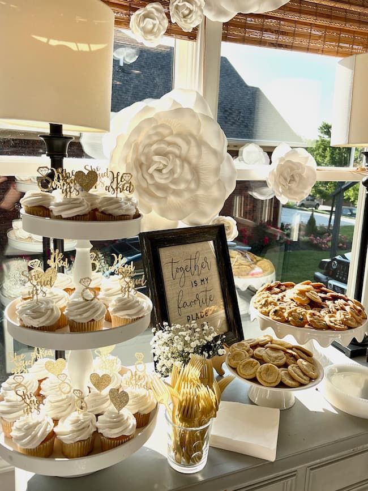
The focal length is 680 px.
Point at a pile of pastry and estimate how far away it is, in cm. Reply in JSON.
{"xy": [309, 306], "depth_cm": 154.0}
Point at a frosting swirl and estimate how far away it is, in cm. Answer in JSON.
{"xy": [38, 312], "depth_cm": 110.6}
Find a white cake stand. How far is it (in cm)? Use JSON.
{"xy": [275, 392], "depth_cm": 141.8}
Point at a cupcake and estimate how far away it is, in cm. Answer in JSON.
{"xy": [76, 434], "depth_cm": 110.1}
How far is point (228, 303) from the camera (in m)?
1.578
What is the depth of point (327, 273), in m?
2.046
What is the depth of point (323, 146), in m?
1.910
